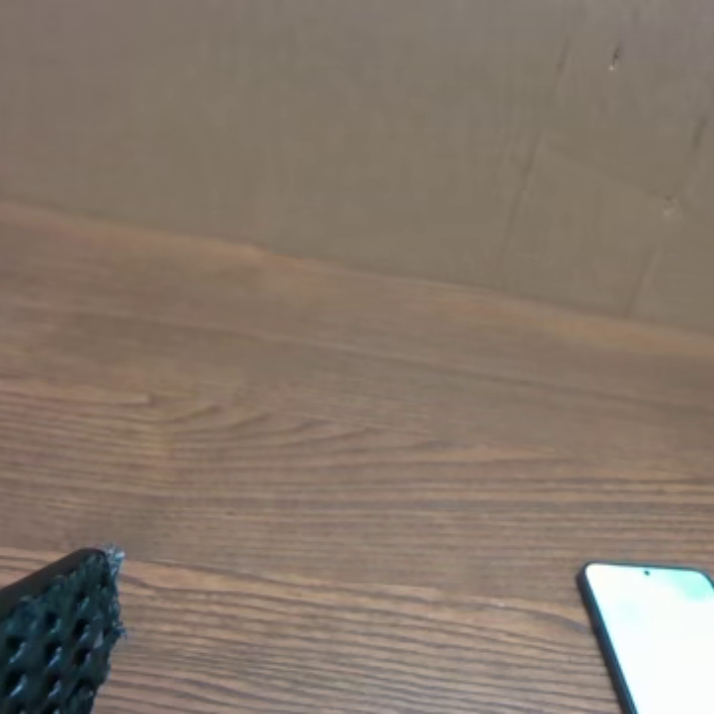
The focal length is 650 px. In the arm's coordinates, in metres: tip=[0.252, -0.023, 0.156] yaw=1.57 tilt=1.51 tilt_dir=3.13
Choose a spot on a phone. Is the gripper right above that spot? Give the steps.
Phone: pixel (681, 661)
Where the gripper would land: below the picture
Offset right in the picture ≈ 0.162 m
Offset up in the picture ≈ 0.123 m
Picture right, in the arm's axes = (cos(yaw), sin(yaw)) = (cos(1.57), sin(1.57)) = (0.001, 1.000)
Picture up, in the arm's axes = (-sin(yaw), cos(yaw)) = (-1.000, 0.001)
Move = offset right × picture right + offset up × picture up = 0.162 × (0.001, 1.000) + 0.123 × (-1.000, 0.001) = (-0.123, 0.162) m
Target = tip + move = (0.252, -0.023) + (-0.123, 0.162) = (0.129, 0.139) m
Distance to move = √((-0.123)² + 0.162²) = 0.203 m
Lined up (within 0.02 m)? 0.203 ≥ 0.02, so no
